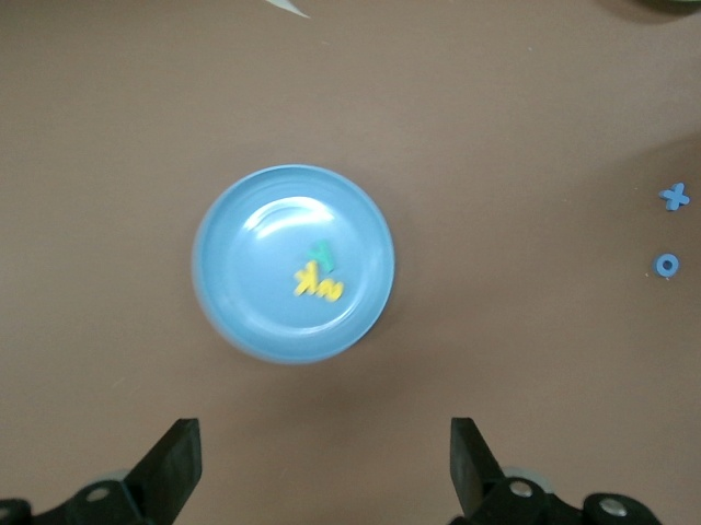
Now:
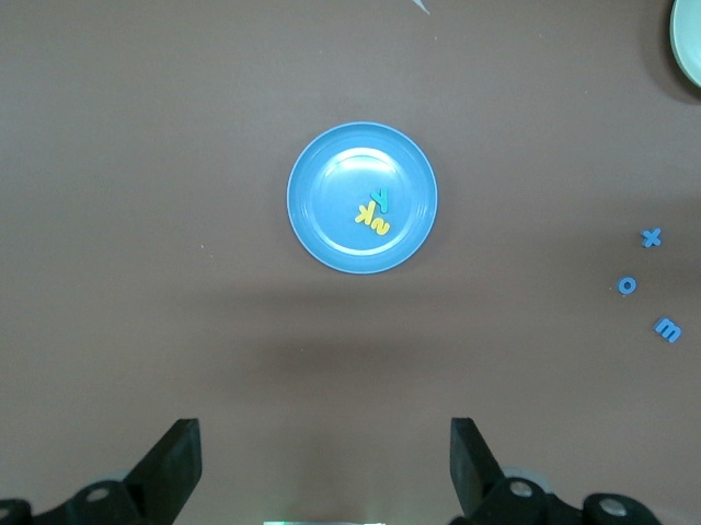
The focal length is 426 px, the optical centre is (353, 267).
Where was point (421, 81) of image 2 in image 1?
[323, 98]
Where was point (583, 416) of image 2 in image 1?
[673, 447]
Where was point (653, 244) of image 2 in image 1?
[681, 204]
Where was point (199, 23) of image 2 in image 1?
[32, 114]
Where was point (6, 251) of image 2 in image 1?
out of view
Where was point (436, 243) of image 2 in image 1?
[409, 288]
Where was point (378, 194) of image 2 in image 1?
[315, 250]
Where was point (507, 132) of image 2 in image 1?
[451, 126]
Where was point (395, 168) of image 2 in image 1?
[327, 212]
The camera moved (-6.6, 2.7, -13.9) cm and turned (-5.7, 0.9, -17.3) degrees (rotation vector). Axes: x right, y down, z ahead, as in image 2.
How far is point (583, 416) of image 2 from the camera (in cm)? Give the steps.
In image 1: (673, 447)
Lens distortion: small
Without the rotation = (673, 447) rotated by (5.7, -0.9, 17.3) degrees = (591, 478)
Shift in y = 478 - 416 = 62 px
Pixels from centre = 478 - 267 = 211 px
Depth = (focal length * move down - pixels from centre * move ahead) / shift = (426 * 2.7 - 211 * (-13.9)) / 62 = (1150.2 - (-2932.9)) / 62 = 4083.1 / 62 = 65.9 cm
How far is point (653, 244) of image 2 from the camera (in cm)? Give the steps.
In image 1: (681, 204)
Lens distortion: small
Without the rotation = (681, 204) rotated by (5.7, -0.9, 17.3) degrees = (683, 262)
Shift in x = 683 - 653 = 30 px
Pixels from centre = 683 - 353 = 330 px
Depth = (focal length * move right - pixels from centre * move ahead) / shift = (426 * (-6.6) - 330 * (-13.9)) / 30 = (-2811.6 - (-4587)) / 30 = 1775.4 / 30 = 59.2 cm
